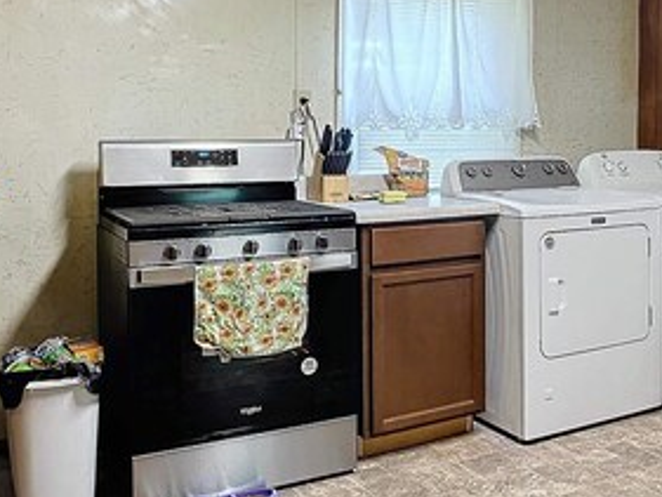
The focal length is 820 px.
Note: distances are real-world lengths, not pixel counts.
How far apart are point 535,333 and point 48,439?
1.77m

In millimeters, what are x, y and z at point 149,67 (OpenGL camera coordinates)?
(-740, 768, -3532)

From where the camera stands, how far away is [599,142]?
4509mm

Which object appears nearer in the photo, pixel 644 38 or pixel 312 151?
pixel 312 151

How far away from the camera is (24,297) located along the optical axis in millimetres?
3482

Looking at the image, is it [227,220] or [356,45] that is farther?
[356,45]

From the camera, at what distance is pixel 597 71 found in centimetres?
445

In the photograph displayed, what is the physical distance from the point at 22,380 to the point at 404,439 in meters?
1.41

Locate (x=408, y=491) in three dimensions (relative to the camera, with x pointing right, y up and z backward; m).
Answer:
(0.29, -0.85, -2.98)

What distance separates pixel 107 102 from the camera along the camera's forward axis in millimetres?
3490

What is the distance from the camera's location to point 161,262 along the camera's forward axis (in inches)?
109

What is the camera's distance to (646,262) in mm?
3463

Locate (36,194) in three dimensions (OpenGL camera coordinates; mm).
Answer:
(-1127, 229, -3443)

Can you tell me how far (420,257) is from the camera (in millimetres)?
3279

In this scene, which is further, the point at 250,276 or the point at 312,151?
the point at 312,151

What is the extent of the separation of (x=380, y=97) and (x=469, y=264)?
1023 mm

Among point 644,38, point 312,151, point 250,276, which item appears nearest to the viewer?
point 250,276

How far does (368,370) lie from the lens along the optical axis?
3.24m

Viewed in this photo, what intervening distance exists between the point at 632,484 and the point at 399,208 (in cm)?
136

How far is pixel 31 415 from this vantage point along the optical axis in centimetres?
279

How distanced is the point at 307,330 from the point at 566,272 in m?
1.10

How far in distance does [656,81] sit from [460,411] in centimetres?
235

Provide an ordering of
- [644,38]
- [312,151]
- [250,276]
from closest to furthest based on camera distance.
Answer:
1. [250,276]
2. [312,151]
3. [644,38]
